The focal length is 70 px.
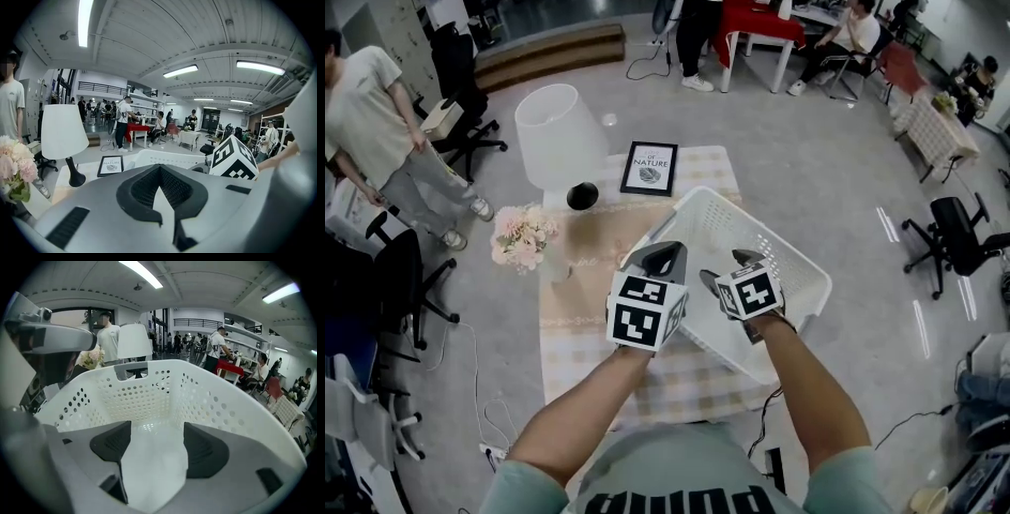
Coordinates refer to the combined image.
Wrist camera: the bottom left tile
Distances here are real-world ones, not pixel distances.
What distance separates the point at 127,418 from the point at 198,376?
0.788ft

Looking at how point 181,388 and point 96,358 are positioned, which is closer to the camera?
point 181,388

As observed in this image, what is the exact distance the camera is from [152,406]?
23.2 centimetres

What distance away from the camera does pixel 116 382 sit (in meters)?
0.17

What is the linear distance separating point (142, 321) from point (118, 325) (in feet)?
5.01

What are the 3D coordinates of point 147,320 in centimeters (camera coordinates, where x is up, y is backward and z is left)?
(353.1, -320.0, 60.4)

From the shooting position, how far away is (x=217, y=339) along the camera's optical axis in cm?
117.6

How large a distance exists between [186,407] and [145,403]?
12.4 centimetres

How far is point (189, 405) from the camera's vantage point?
0.451 feet

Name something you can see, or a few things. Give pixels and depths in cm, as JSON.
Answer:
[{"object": "basket", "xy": [138, 394], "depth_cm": 20.1}]

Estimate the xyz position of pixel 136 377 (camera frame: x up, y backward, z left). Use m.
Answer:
(0.067, -0.505, 0.151)

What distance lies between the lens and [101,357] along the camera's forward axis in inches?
11.55

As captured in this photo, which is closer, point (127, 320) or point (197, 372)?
point (197, 372)

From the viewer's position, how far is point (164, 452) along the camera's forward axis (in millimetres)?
177

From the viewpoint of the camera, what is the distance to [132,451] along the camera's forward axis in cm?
18.1

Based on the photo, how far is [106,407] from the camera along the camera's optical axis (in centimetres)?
16.2

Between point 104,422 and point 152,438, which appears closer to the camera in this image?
point 104,422

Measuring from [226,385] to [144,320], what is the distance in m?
4.54
